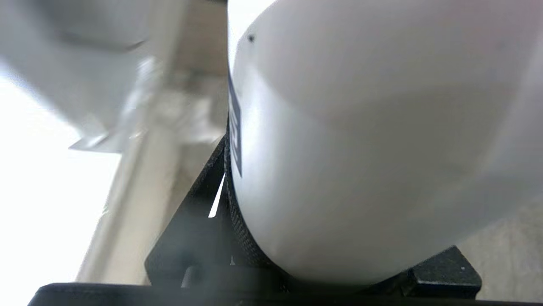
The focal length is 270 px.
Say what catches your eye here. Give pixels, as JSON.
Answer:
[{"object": "white bottle", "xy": [365, 149]}]

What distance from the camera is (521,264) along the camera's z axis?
26.12 inches

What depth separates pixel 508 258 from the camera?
67.0cm

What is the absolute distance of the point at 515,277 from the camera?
65.2cm
